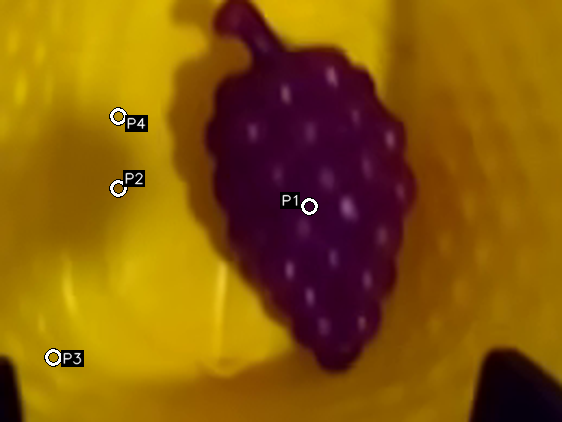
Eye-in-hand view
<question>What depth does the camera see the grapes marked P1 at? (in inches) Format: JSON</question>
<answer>{"answer_in": 10.5}</answer>
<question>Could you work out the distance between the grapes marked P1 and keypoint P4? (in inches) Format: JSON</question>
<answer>{"answer_in": 3.7}</answer>
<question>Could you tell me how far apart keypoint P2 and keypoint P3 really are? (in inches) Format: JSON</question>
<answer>{"answer_in": 2.7}</answer>
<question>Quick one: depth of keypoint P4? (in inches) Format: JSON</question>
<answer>{"answer_in": 12.4}</answer>
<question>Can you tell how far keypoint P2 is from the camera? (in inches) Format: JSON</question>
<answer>{"answer_in": 12.5}</answer>
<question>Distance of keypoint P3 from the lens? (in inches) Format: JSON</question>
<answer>{"answer_in": 11.5}</answer>
